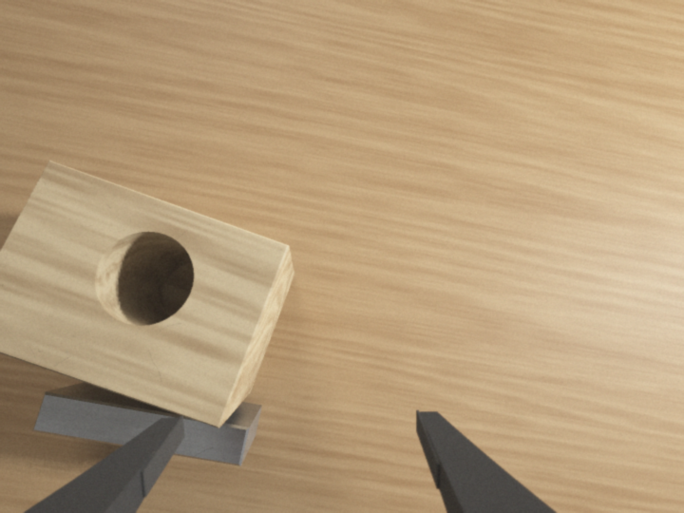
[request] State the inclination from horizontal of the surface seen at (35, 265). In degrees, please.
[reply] 0°
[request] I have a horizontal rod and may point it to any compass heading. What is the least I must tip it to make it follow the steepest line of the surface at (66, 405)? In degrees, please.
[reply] 0°
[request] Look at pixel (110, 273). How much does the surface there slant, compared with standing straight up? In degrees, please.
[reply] 0°
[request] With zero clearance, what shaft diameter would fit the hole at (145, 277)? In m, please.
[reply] 0.029 metres
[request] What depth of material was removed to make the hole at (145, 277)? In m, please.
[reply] 0.058 metres
